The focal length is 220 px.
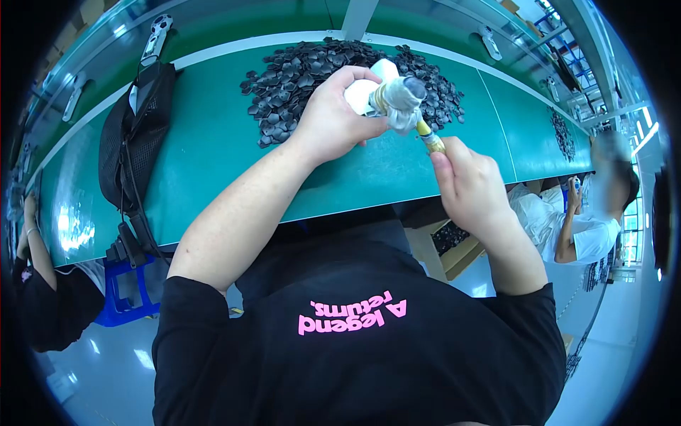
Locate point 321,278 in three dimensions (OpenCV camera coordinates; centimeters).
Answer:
(-2.5, 9.0, 32.0)

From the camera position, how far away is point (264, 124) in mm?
297

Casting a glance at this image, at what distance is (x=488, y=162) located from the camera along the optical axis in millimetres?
182

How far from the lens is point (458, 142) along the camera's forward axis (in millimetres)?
190

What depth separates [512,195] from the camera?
35.04 inches

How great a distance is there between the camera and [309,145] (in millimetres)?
220

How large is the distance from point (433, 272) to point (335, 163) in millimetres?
723

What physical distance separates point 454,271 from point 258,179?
944mm

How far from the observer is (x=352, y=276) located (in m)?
0.31

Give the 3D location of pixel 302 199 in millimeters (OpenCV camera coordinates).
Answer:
(-52, -28, 313)

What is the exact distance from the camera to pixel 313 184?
31.8 centimetres

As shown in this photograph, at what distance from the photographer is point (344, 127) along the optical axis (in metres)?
0.21

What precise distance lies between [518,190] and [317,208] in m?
1.14

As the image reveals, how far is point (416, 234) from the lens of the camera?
2.868 ft

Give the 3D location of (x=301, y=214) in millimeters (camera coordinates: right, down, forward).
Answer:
(-53, -6, 310)
